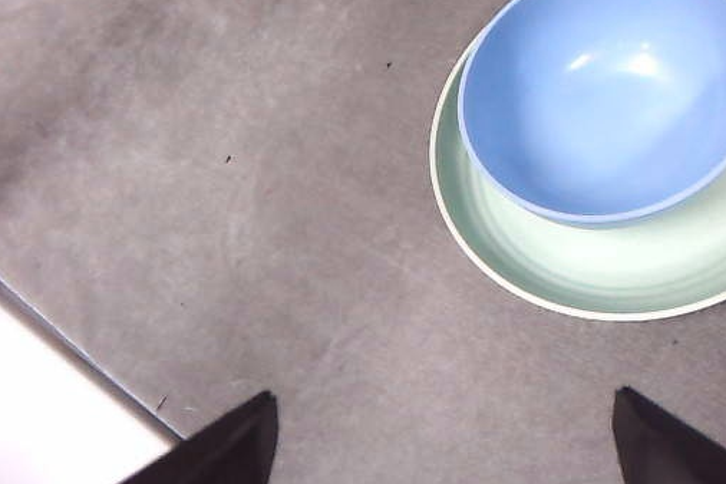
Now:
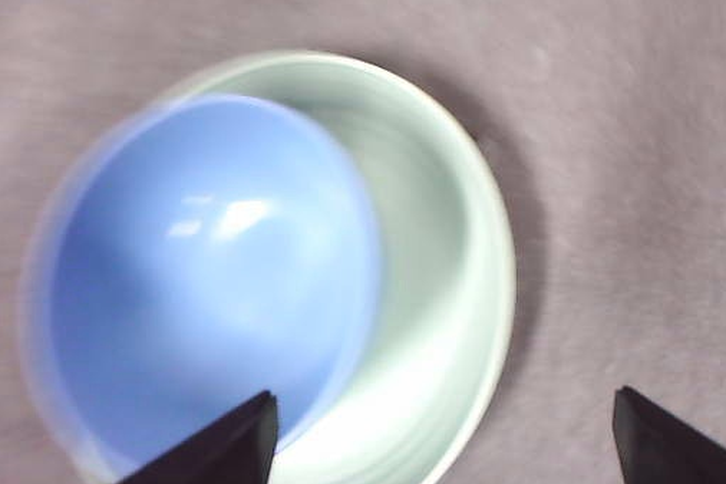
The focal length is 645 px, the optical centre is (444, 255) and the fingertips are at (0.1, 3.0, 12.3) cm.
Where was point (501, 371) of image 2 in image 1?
out of view
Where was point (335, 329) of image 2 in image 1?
[671, 176]
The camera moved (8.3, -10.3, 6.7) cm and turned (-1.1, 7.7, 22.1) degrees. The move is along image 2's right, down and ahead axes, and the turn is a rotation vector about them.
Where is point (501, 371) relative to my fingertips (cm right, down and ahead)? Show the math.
In image 1: out of view, so can't triangulate
Depth by eye ≈ 23.0 cm
Right of the camera = (x − centre x) × depth ÷ focal length = (501 − 444) × 23.0 ÷ 645 = 2.0 cm
Down from the camera = (y − centre y) × depth ÷ focal length = (371 − 255) × 23.0 ÷ 645 = 4.1 cm
From the fingertips = (right, down, depth) − fingertips = (2.0, 4.1, 23.0) − (0.1, 3.0, 12.3) = (1.9, 1.1, 10.7) cm
Between the fingers? no
